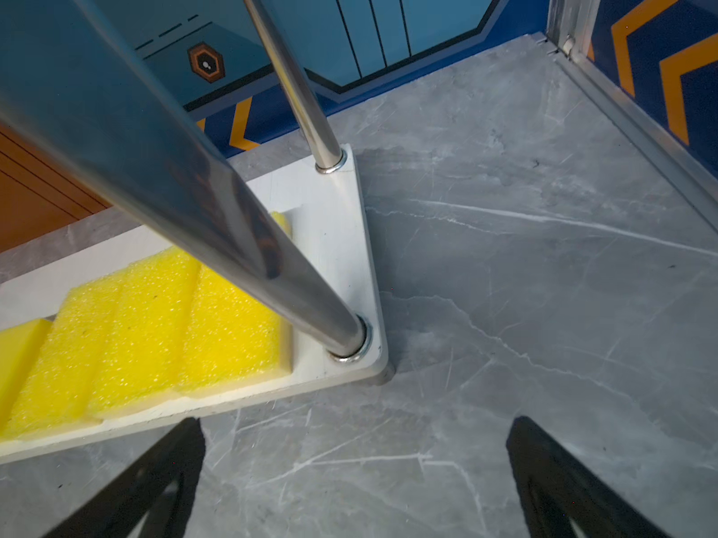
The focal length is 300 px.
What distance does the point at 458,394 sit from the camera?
20.8cm

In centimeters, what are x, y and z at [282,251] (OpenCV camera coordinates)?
(-2.9, -0.6, 11.4)

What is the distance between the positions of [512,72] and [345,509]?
43.5 cm

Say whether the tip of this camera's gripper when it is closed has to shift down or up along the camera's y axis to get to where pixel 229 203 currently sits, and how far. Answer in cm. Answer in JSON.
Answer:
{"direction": "up", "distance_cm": 6.7}

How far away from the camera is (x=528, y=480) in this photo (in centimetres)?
8.6

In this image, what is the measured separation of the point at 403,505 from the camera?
0.190 meters

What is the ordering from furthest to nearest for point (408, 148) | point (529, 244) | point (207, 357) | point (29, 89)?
1. point (408, 148)
2. point (529, 244)
3. point (207, 357)
4. point (29, 89)

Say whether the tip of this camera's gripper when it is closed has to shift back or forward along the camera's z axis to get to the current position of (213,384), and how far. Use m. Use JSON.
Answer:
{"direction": "forward", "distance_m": 0.083}

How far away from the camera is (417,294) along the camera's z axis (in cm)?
25.3

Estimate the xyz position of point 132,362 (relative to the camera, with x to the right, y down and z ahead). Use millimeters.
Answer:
(-151, 59, 204)

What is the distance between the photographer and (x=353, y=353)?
17.3 cm

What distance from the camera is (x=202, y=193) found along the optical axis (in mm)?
84

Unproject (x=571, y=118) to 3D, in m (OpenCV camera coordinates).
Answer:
(0.205, -0.136, 0.286)

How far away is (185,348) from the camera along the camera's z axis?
0.195 meters

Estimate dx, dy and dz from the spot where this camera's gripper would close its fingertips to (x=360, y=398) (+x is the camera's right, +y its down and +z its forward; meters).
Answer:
(0.002, 0.043, 0.133)

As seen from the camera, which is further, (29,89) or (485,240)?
(485,240)

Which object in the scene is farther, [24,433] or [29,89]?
[24,433]

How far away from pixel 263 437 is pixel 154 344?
10.5cm

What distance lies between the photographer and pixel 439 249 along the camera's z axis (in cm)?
26.6

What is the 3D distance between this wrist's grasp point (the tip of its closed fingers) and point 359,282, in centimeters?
11.0

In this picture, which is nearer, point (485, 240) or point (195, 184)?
point (195, 184)

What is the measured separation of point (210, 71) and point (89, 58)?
0.431 metres

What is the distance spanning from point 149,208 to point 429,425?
199 millimetres

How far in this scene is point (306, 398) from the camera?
24.4cm

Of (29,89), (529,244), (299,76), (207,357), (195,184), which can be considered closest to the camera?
(29,89)

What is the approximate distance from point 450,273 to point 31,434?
32.7 cm

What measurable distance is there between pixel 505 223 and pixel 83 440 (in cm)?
36.3
